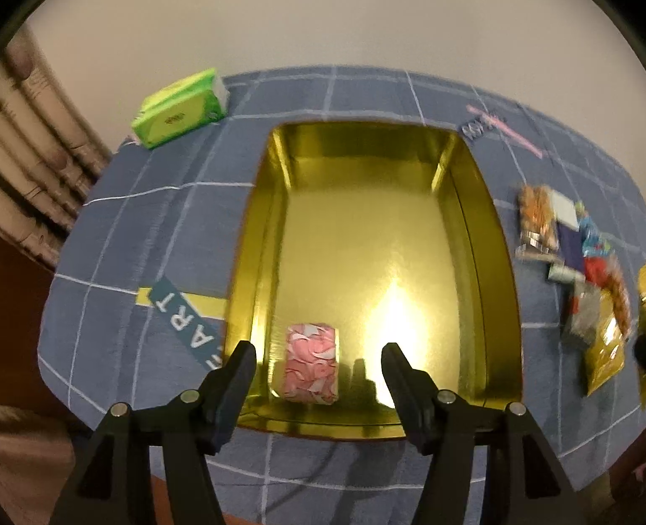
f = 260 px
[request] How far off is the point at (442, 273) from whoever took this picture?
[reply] About 7.4 inches.
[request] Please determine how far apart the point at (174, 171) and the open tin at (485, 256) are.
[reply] About 13.3 inches.
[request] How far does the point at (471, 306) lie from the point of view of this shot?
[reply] About 6.9 inches.
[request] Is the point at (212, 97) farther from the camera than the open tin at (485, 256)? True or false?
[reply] True.
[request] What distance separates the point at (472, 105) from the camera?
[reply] About 11.7 inches.
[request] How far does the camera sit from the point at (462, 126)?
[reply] About 10.7 inches.
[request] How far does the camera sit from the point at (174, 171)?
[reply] About 10.4 inches.
